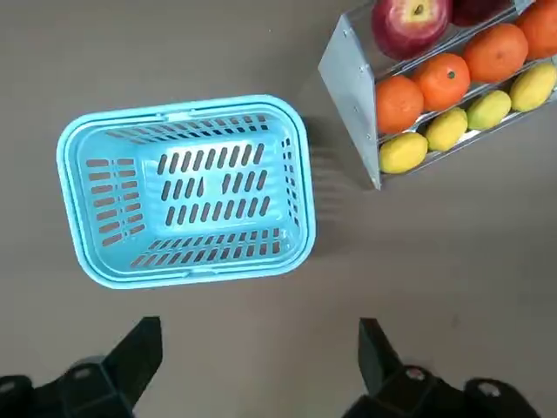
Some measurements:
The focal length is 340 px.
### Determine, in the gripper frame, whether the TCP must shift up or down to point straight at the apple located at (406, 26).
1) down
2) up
2

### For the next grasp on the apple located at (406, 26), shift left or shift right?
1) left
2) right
2

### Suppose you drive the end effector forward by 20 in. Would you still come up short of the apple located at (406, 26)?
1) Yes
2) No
2

